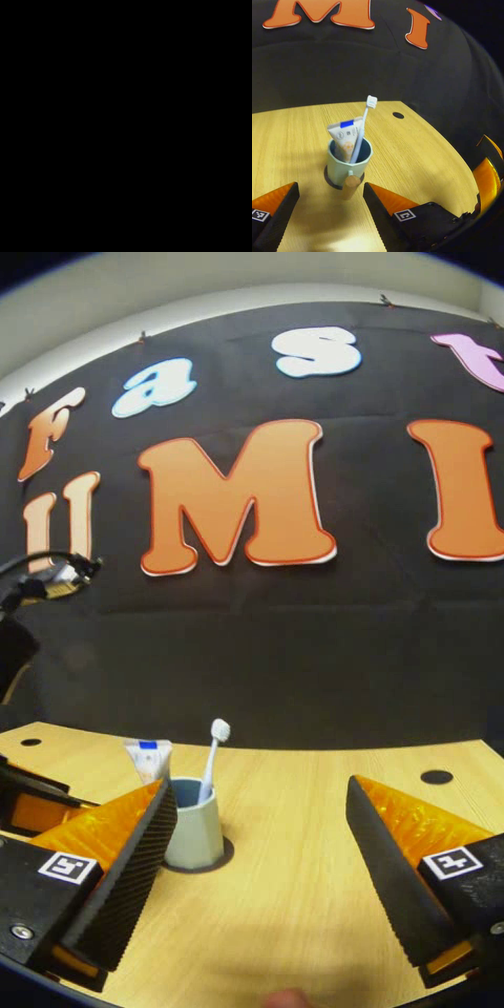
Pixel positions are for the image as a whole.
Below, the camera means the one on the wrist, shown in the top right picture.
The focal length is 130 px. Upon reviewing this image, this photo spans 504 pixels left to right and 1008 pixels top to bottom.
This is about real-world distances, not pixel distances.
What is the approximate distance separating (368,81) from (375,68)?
2.99 inches

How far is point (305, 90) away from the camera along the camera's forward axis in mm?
391

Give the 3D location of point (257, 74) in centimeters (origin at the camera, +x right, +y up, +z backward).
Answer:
(-36.9, 21.9, -23.0)

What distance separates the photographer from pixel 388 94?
611 mm

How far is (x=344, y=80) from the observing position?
0.453 m

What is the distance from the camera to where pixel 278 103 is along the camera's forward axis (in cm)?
35.7

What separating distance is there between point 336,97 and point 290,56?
10.49 inches

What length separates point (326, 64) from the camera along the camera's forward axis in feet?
1.202

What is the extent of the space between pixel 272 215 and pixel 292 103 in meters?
0.473

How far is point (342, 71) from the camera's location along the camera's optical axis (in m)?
0.422

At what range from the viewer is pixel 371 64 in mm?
467

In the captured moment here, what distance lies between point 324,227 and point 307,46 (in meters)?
0.544

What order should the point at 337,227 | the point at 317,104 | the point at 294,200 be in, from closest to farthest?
the point at 294,200
the point at 337,227
the point at 317,104

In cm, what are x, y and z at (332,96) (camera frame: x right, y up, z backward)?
(-18.2, 14.1, -47.5)

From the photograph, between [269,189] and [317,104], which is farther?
[317,104]

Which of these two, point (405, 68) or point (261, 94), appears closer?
point (261, 94)

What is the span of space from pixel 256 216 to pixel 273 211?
0.020 metres

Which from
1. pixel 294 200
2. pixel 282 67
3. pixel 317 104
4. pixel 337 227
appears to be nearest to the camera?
pixel 294 200

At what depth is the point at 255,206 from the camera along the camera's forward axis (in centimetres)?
4.1

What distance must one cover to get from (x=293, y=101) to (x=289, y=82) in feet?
0.325

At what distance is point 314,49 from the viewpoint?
300 mm

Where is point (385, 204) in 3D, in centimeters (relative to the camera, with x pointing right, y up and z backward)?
(1.5, -8.0, -9.5)

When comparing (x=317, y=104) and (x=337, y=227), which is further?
(x=317, y=104)
